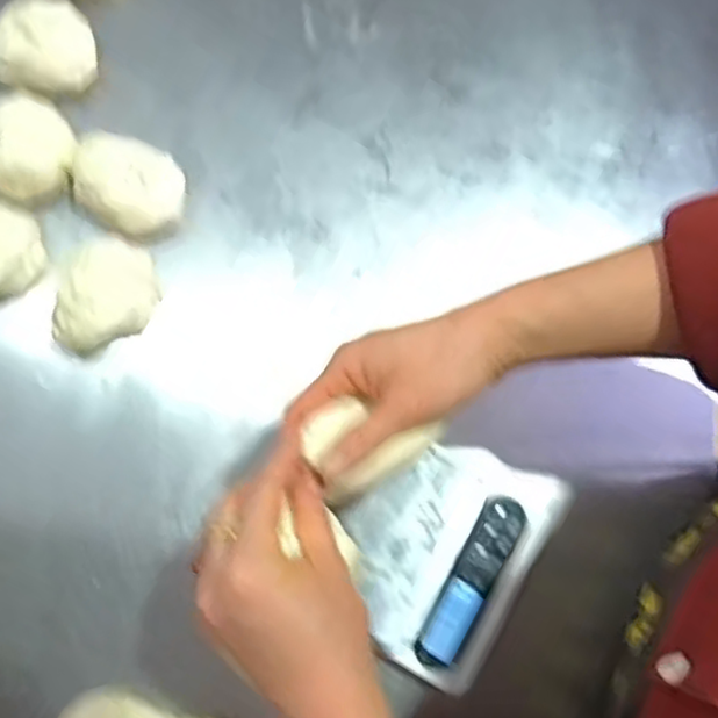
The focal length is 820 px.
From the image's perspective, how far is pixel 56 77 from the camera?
0.601m

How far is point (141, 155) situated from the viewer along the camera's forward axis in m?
0.571

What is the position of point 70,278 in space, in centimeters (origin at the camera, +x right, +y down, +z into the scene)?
(-19.0, -5.3, 53.9)

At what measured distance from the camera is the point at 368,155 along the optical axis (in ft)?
1.992

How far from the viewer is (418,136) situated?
0.617 metres

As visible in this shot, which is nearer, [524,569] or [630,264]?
[630,264]

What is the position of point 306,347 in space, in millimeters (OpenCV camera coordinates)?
(-39, -8, 601)

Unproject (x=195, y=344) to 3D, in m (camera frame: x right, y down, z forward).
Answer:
(-0.121, -0.011, 0.606)

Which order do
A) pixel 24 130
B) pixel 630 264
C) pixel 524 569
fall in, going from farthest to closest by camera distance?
pixel 24 130
pixel 524 569
pixel 630 264

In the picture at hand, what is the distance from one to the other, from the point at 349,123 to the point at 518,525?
31.6 cm

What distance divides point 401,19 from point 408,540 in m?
0.396

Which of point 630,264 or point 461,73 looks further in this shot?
point 461,73

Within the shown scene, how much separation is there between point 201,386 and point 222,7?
0.303 meters

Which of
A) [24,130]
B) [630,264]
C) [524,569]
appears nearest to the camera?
[630,264]

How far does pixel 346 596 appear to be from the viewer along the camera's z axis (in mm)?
382

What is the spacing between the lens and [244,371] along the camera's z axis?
598mm

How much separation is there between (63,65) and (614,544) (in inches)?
21.52

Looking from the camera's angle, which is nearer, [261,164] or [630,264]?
[630,264]

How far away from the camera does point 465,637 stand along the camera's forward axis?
518 millimetres

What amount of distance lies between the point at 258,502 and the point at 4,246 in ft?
0.972

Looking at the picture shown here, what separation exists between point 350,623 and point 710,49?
529mm

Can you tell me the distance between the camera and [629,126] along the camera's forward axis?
2.043 feet

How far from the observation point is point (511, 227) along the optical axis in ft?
1.996
